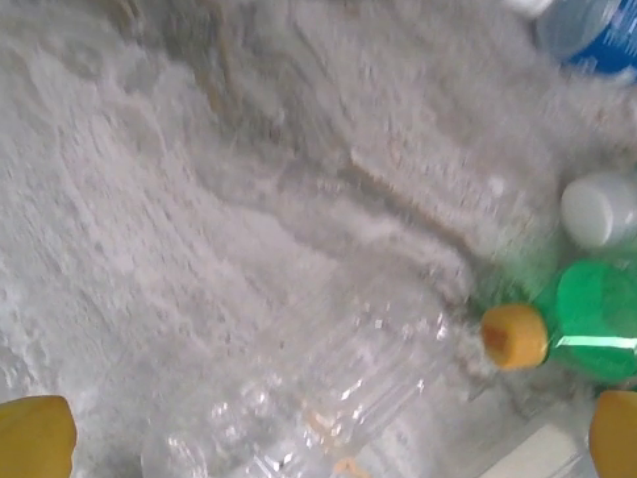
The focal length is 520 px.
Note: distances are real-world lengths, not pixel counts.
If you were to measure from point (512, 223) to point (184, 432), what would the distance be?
0.20 metres

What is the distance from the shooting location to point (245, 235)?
0.24 m

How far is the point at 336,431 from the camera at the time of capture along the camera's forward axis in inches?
10.05

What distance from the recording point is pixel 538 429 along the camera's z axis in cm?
28.8

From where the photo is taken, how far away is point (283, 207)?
250 millimetres

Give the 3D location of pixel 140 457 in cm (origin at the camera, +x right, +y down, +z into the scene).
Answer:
(-8.0, 9.8, 23.1)

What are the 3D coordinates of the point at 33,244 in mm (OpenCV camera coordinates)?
(-121, 2, 220)

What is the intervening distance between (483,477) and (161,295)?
0.20 meters

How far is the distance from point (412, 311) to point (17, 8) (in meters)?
0.23

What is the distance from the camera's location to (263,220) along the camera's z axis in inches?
9.72

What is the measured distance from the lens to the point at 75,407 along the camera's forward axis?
0.733ft

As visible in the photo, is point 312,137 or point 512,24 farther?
point 512,24

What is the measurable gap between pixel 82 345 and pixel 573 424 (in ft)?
0.87

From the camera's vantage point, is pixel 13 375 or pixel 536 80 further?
pixel 536 80

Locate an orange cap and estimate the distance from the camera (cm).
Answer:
(515, 337), 23.6 cm

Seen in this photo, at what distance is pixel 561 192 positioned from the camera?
0.29 metres

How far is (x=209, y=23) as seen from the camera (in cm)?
24.0
